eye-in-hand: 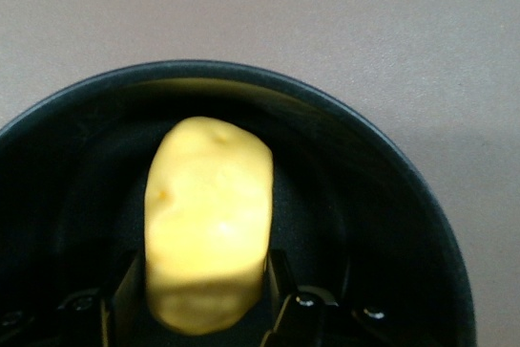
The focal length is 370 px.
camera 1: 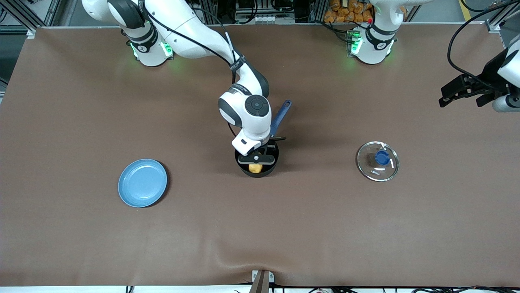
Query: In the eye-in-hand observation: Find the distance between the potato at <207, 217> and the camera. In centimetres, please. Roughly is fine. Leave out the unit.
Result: 14
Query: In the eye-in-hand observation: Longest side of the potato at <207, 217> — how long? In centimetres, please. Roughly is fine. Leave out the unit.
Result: 8
